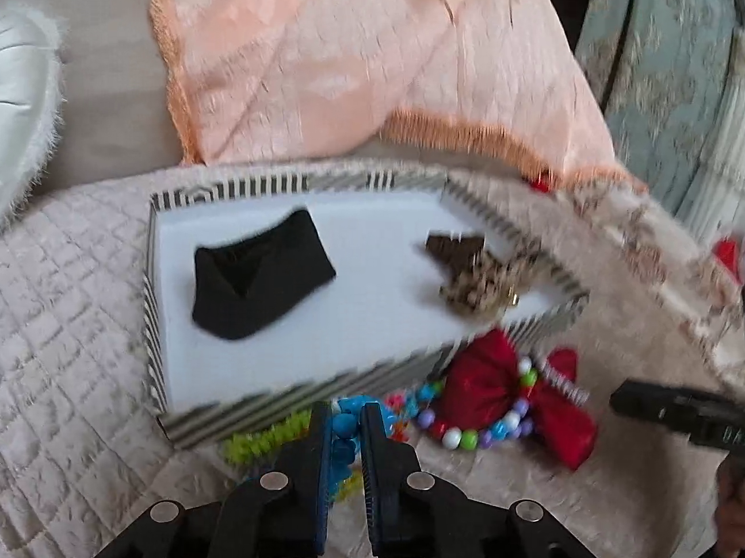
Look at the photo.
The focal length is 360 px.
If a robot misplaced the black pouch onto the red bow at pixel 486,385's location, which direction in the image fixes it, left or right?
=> left
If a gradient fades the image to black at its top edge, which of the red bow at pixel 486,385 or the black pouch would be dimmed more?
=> the black pouch
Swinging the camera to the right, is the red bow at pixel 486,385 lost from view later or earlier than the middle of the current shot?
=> later
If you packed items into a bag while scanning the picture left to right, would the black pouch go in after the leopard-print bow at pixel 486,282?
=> no
